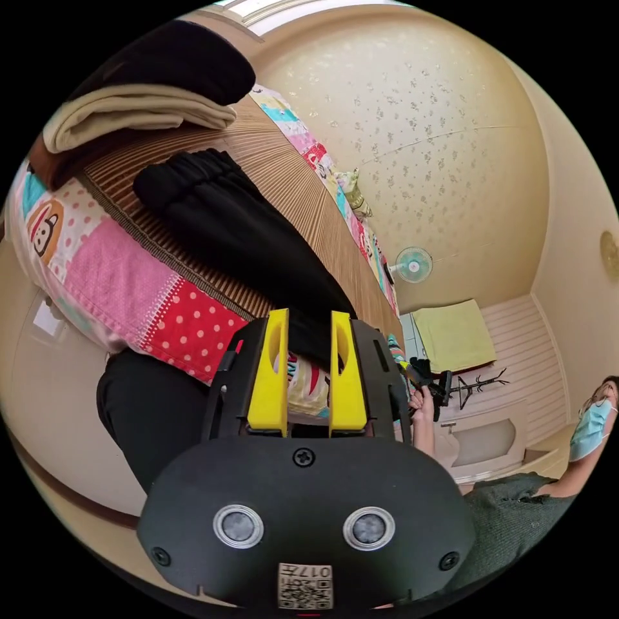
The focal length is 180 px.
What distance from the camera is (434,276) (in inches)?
91.58

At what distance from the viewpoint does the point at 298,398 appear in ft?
1.231

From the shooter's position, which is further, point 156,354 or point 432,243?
point 432,243

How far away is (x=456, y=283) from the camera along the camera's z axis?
2312 millimetres

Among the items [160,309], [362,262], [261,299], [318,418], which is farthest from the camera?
[362,262]

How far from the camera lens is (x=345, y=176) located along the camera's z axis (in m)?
1.297

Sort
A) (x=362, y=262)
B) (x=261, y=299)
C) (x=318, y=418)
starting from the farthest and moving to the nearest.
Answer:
(x=362, y=262) → (x=318, y=418) → (x=261, y=299)

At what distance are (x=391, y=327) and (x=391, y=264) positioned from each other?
1.318 metres

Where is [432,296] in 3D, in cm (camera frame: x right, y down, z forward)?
(200.1, -32.3, 262.2)

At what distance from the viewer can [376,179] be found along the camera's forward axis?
1471mm

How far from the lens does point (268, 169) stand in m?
0.463

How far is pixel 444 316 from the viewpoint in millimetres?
2561

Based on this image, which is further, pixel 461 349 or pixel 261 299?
pixel 461 349

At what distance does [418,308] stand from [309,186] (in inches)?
115.55

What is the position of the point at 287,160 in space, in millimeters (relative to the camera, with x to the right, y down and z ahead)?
(-103, -653, 593)

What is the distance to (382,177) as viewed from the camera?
144.4 centimetres

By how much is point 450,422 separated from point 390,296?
2.080 metres

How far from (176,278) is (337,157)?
1.921 meters

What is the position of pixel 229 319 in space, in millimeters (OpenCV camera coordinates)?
(-121, 6, 254)

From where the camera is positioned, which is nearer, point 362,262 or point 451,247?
point 362,262

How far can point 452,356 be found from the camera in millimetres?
2191

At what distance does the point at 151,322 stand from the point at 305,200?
65.4cm

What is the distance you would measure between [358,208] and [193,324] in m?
1.711
